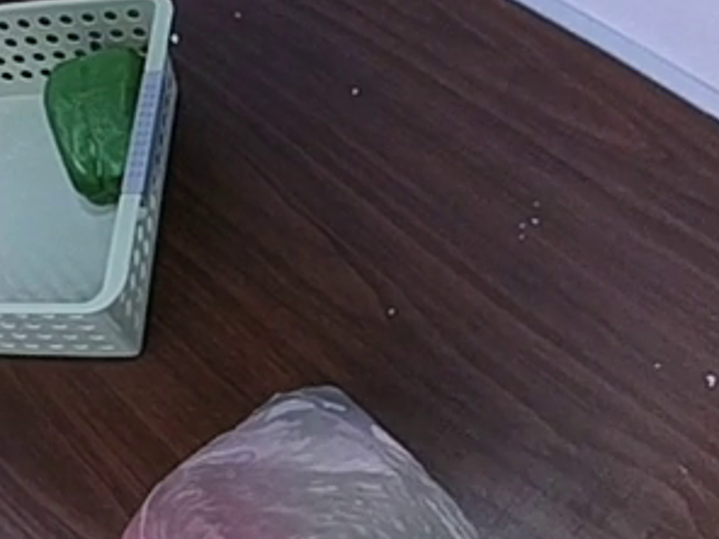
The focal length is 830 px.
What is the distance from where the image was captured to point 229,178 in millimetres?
494

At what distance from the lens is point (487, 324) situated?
444 mm

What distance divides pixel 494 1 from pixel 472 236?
0.19 m

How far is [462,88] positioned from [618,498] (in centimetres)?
27.0

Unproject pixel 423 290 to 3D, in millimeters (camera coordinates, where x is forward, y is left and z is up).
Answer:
(455, -35, -11)

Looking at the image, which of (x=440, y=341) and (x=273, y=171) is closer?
(x=440, y=341)

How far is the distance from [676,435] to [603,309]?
0.08 metres

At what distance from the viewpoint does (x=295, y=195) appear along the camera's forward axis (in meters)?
0.49

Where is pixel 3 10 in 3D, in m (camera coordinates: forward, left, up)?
(0.462, 0.221, 0.159)

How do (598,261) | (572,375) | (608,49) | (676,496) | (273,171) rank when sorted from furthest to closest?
(608,49), (273,171), (598,261), (572,375), (676,496)

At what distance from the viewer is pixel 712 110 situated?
1.647ft

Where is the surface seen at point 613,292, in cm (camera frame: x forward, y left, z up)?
(44.8, -14.2, -1.4)

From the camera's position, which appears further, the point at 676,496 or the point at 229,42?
the point at 229,42

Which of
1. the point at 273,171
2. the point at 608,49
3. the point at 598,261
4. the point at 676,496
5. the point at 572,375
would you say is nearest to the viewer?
the point at 676,496

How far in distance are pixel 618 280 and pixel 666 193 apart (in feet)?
0.23

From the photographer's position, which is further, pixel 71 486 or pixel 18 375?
pixel 18 375

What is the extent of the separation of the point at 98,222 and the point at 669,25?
0.39 m

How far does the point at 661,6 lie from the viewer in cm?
50.0

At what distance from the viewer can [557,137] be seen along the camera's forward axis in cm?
49.6

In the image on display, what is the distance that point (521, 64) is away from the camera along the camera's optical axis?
1.720ft

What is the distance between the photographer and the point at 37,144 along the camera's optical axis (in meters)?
0.51

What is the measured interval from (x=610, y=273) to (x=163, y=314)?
9.97 inches

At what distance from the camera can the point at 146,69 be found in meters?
0.43
